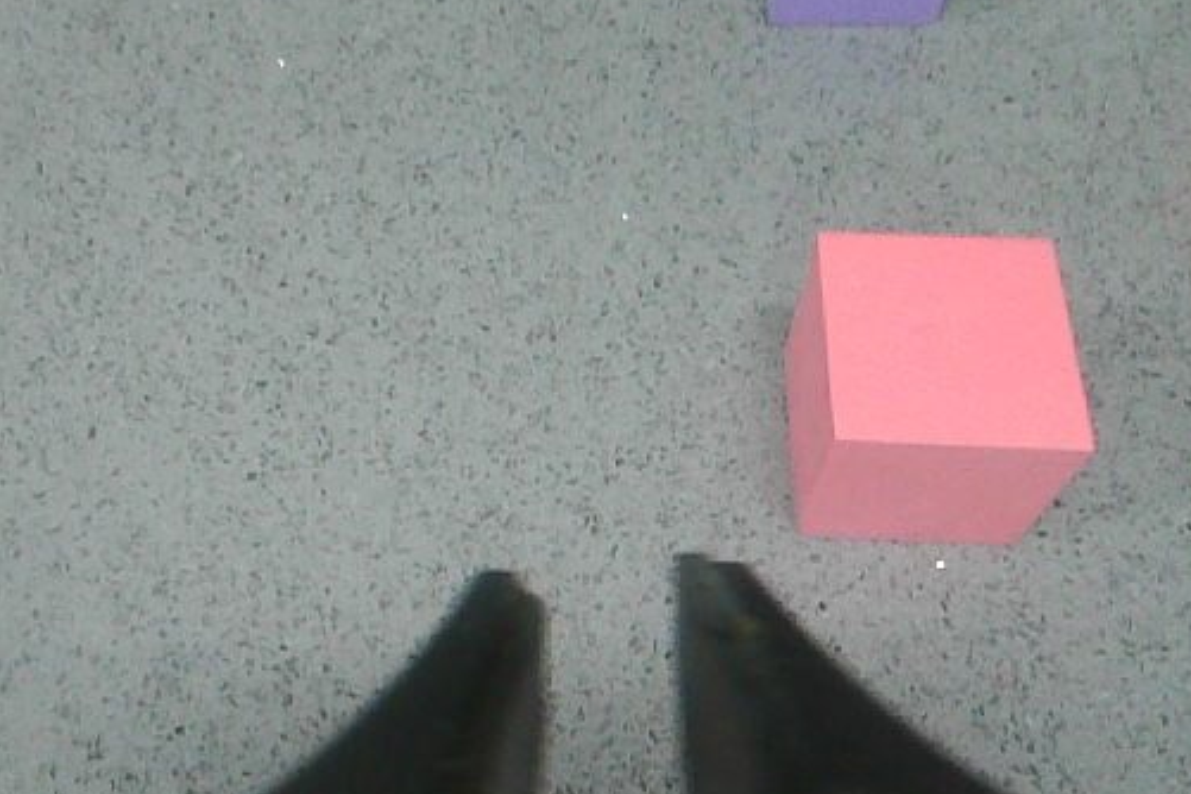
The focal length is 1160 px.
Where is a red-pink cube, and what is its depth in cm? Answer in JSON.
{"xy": [940, 412], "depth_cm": 27.4}
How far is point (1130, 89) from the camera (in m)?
0.409
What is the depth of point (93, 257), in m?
0.365
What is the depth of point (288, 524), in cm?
32.1
